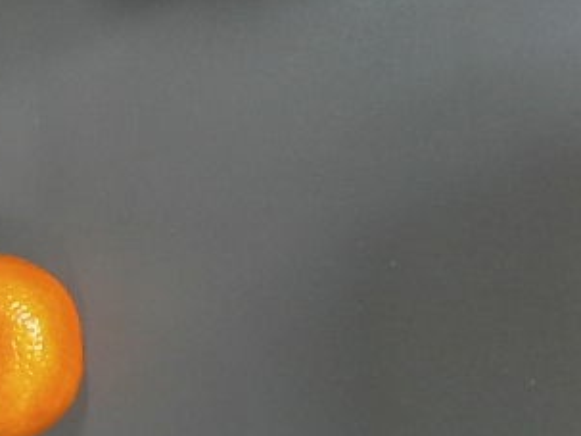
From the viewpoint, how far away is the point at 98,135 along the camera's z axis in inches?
13.90

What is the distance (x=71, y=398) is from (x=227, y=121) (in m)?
0.121

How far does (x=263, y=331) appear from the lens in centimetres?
34.0

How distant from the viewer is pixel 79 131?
354 millimetres

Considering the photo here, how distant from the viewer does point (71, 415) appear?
0.338m

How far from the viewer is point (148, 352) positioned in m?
0.341

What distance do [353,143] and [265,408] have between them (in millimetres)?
108

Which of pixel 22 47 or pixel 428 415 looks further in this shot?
pixel 22 47

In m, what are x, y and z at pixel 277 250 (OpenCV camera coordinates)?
(-0.005, 0.013, 0.344)

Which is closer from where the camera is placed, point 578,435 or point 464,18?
point 578,435

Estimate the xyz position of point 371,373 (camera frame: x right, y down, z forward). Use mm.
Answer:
(30, 59, 337)

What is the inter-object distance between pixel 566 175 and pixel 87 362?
0.648ft

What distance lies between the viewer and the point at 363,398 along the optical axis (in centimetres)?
33.6

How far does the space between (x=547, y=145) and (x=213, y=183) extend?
0.426 feet

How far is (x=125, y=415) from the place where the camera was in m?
0.338

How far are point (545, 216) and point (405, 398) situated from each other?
87mm

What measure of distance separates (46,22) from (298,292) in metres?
0.152

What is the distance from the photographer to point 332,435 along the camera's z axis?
1.098ft

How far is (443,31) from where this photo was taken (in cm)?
35.3

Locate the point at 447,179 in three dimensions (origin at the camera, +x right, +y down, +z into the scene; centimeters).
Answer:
(6.1, -1.5, 34.5)
